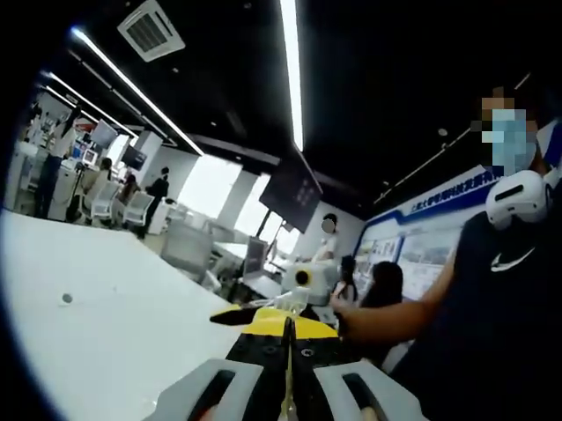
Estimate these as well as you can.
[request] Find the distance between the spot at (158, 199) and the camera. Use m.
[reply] That's 2.93 metres.
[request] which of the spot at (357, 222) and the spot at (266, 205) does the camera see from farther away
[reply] The spot at (357, 222), by depth.
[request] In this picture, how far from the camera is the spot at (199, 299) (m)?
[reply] Approximately 0.68 metres.
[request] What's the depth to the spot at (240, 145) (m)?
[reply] Its depth is about 4.15 metres.
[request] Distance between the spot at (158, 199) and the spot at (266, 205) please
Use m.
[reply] Around 3.03 metres, point to point.
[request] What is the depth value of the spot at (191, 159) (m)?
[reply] That's 5.17 metres.
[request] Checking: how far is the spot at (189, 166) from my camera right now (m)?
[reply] The camera is 5.11 metres from the spot at (189, 166).
